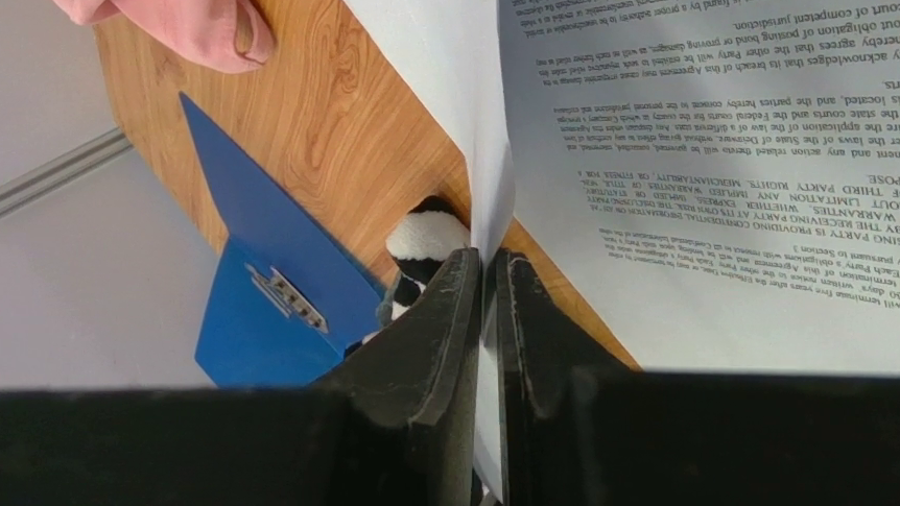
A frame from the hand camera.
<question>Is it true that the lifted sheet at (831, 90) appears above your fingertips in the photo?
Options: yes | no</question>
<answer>yes</answer>
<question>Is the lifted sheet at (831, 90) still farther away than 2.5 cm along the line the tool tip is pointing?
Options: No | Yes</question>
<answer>Yes</answer>
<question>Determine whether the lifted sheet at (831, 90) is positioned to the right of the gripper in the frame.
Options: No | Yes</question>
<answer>Yes</answer>
